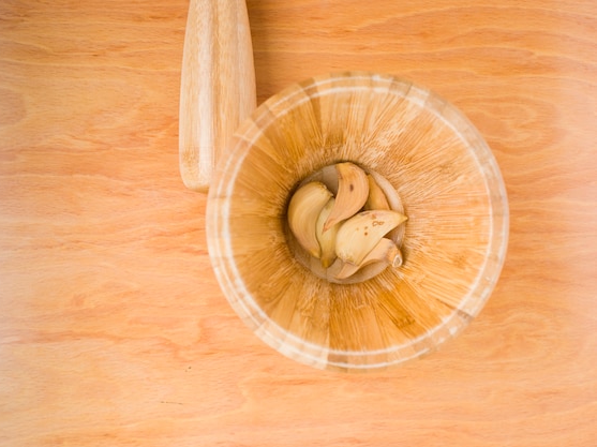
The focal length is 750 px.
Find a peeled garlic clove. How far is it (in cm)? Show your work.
Location: (308, 214)
Edges: (304, 248), (310, 182)
Size in pixels = sqrt((310 - 304)^2 + (248 - 182)^2) = 66 px
Real size ≈ 2.7 cm
Depth = focal length * real size / size in pixels = 750 * 2.7 / 66 = 30.7 cm
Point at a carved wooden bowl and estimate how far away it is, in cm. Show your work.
Location: (426, 194)
Edges: (213, 265), (501, 179)
Size in pixels = sqrt((501 - 213)^2 + (265 - 179)^2) = 301 px
Real size ≈ 11.7 cm
Depth = focal length * real size / size in pixels = 750 * 11.7 / 301 = 29.2 cm
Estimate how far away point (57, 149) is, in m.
0.34
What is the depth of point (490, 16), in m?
0.35
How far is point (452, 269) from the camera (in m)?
0.29
